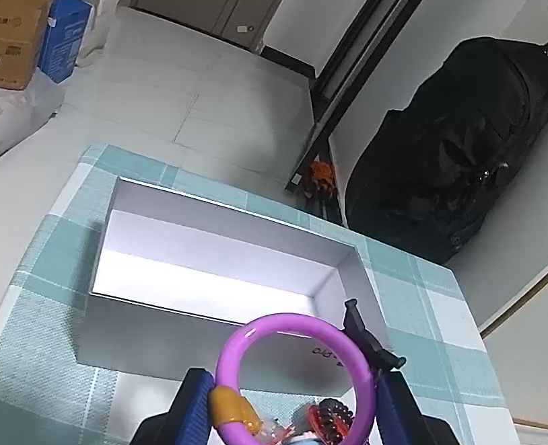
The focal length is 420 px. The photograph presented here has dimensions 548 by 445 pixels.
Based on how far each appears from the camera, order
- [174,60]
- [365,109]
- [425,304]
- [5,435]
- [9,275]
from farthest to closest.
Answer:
[174,60], [365,109], [9,275], [425,304], [5,435]

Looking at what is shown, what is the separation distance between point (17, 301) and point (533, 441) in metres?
1.26

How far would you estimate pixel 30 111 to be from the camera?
906 mm

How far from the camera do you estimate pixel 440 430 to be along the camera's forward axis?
0.259ft

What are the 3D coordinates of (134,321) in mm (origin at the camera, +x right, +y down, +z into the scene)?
(-67, 46, 186)

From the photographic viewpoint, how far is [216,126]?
1448 millimetres

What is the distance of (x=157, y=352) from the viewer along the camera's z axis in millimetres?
205

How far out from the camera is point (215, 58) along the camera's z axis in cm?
201.5

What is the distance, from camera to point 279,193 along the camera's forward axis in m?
1.29

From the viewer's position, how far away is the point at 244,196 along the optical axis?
0.41 m

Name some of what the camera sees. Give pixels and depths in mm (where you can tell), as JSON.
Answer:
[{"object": "open box", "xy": [220, 260], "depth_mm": 296}, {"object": "table", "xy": [38, 361], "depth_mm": 191}, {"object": "purple bangle", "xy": [297, 394]}]

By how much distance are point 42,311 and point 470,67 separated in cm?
65.0

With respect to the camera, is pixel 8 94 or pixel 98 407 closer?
pixel 98 407

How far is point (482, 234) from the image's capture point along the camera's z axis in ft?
2.08

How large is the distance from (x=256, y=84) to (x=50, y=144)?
1.20 m

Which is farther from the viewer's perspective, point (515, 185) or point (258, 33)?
point (258, 33)

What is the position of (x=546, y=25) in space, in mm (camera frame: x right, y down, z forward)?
(523, -414, 624)

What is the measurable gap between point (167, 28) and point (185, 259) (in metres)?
2.19
